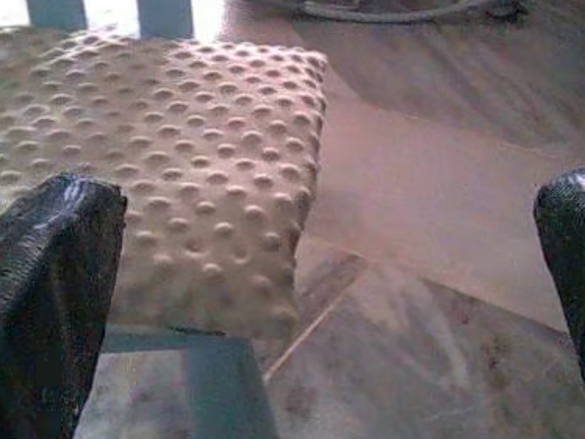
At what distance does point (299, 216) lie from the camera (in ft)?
1.144

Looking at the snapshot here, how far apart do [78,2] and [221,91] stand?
173mm

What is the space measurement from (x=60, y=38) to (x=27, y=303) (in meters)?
0.470

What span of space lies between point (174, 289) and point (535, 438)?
1.550 feet

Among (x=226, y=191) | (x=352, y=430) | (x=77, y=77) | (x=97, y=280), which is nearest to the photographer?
(x=97, y=280)

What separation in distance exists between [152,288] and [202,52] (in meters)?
0.219

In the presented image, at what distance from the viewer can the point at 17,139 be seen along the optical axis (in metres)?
0.390

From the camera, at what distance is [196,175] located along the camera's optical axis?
36.2cm

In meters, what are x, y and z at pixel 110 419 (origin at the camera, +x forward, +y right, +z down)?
(0.630, -0.174, 0.190)

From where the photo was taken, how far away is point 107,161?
1.220ft

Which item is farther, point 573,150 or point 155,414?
point 573,150

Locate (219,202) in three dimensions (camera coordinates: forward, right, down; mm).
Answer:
(346, -39, -10)

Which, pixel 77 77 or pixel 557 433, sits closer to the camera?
pixel 77 77

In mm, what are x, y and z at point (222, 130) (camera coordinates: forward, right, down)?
(392, -43, -55)

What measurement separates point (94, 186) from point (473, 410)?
2.095 feet

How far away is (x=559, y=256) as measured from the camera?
0.096m

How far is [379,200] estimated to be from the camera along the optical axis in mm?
847

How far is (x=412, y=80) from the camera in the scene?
3.347 feet

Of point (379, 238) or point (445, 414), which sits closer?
point (445, 414)

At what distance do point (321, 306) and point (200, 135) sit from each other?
397 millimetres

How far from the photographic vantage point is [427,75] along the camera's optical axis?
3.385 ft

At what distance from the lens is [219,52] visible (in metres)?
0.463

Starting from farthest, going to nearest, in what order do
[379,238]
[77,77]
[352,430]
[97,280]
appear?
1. [379,238]
2. [352,430]
3. [77,77]
4. [97,280]
